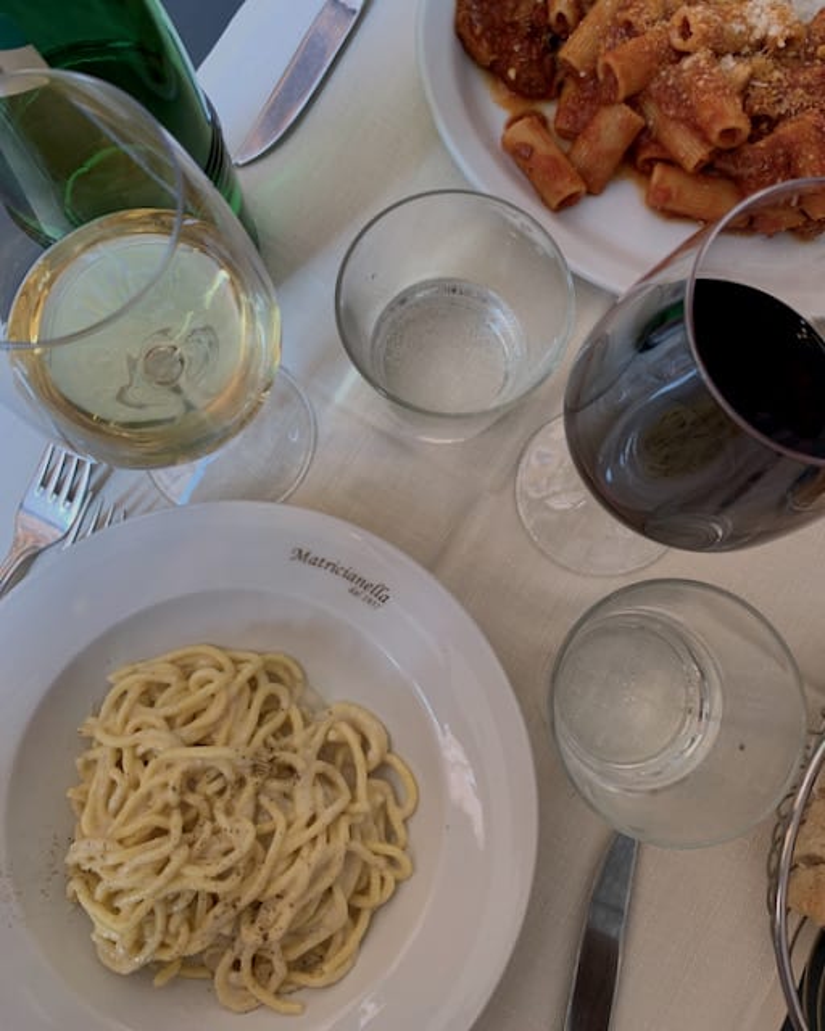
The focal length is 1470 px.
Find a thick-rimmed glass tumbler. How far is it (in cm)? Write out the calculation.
Position in the image: (679, 712)
Edges: (614, 593), (740, 832)
Size in pixels = sqrt((740 - 614)**2 + (832 - 593)**2) = 270 px
Actual size ~ 9.6 cm
Depth = focal length * actual size / size in pixels = 1470 * 9.6 / 270 = 52.3 cm
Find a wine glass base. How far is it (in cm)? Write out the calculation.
Position in the image: (252, 455)
Edges: (173, 503), (313, 416)
Size in pixels = sqrt((313 - 173)**2 + (503 - 416)**2) = 165 px
Actual size ~ 6.3 cm
Depth = focal length * actual size / size in pixels = 1470 * 6.3 / 165 = 56.1 cm
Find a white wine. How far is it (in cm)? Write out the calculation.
Position in the image: (147, 339)
Edges: (21, 287), (266, 390)
Size in pixels = sqrt((266 - 21)**2 + (390 - 287)**2) = 266 px
Actual size ~ 9.0 cm
Depth = focal length * actual size / size in pixels = 1470 * 9.0 / 266 = 49.7 cm
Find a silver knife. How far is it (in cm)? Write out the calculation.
Position in the image: (603, 939)
Edges: (584, 1030), (624, 835)
Size in pixels = sqrt((624 - 584)**2 + (1030 - 835)**2) = 199 px
Actual size ~ 6.9 cm
Depth = focal length * actual size / size in pixels = 1470 * 6.9 / 199 = 51.0 cm
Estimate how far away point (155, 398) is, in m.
0.499
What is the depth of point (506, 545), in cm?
54.7
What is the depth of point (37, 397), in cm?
47.3
